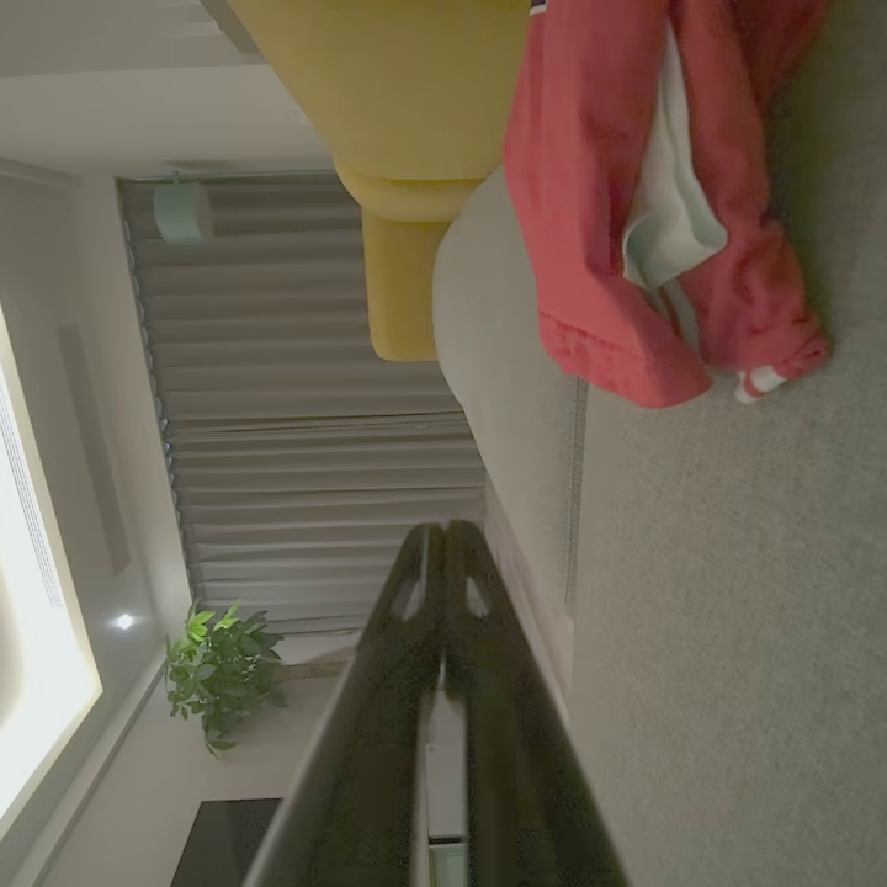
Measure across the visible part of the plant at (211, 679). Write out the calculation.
True span ~ 60.9 cm
Opposite edges: (166, 682), (276, 675)
Apparent span = sqrt((276 - 166)**2 + (682 - 675)**2) = 110 px
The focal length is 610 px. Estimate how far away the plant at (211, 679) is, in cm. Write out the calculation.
Distance = focal length * true span / apparent span = 610 * 60.9 / 110 = 337.7 cm
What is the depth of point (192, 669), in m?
3.418
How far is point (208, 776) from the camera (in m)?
3.150
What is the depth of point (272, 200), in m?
3.368
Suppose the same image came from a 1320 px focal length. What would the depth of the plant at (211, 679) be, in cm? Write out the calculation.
Distance = focal length * true span / apparent span = 1320 * 60.9 / 110 = 730.8 cm
